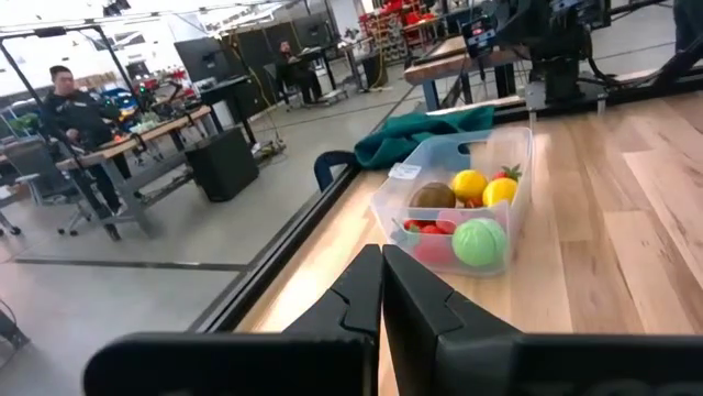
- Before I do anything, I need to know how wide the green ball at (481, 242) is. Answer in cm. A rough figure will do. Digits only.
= 5
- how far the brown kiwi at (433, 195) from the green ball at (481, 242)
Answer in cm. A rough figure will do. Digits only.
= 11
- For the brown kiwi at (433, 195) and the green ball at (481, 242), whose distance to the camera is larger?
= brown kiwi
